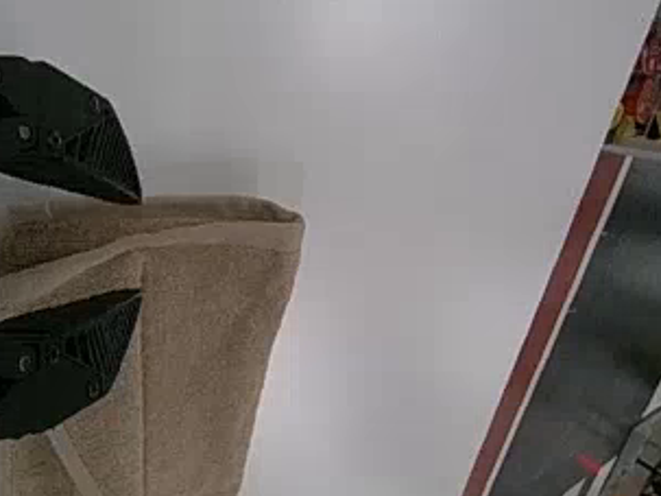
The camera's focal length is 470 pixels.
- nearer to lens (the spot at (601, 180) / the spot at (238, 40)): The spot at (238, 40).
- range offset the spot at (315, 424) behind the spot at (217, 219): 0.152m.
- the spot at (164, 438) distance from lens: 0.263m.
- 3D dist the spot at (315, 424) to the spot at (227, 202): 0.224m.
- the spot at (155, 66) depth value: 0.206m.
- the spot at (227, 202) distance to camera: 0.235m.
